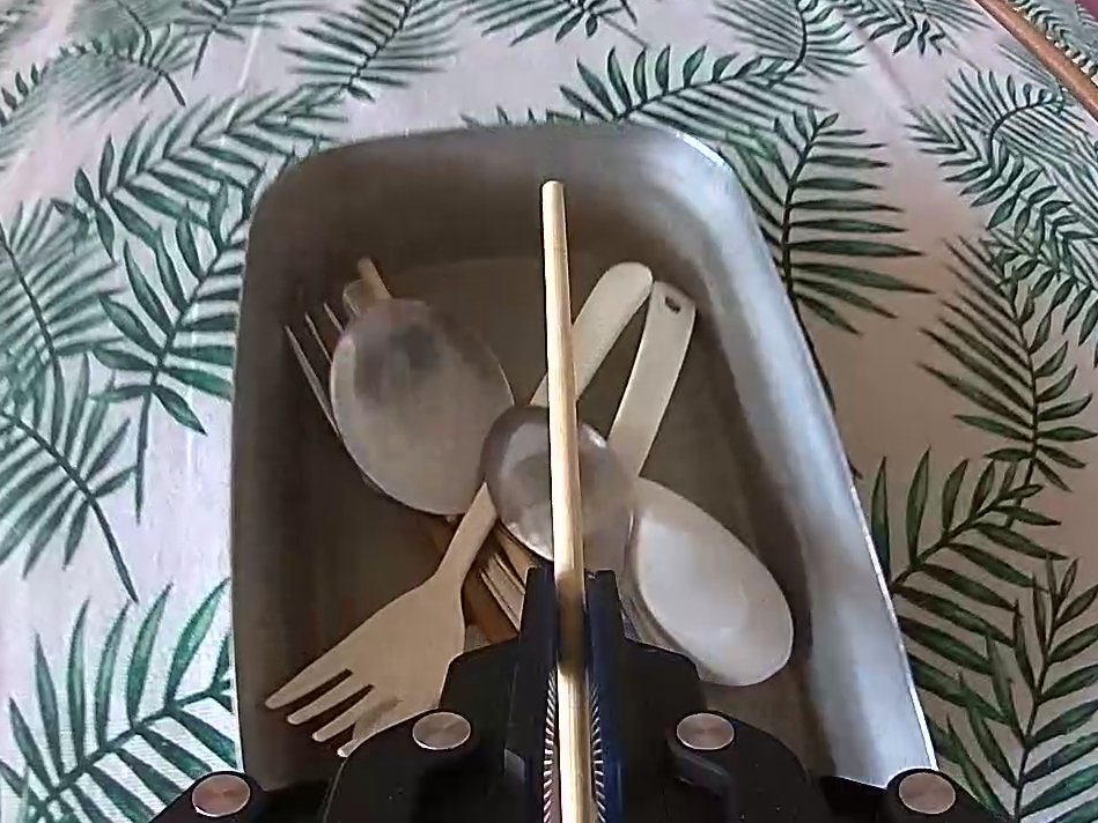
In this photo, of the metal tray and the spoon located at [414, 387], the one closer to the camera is the spoon.
